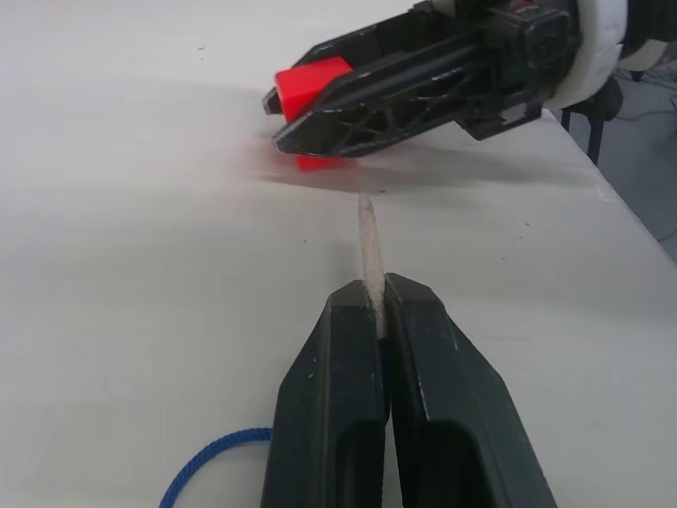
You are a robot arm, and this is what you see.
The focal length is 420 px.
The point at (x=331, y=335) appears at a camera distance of three inches.
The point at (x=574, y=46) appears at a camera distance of five inches.
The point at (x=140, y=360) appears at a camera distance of four inches.
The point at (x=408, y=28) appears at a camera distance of six inches.
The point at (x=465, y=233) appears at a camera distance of six inches.
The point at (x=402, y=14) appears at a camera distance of six inches.
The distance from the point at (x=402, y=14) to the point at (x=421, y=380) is six inches.
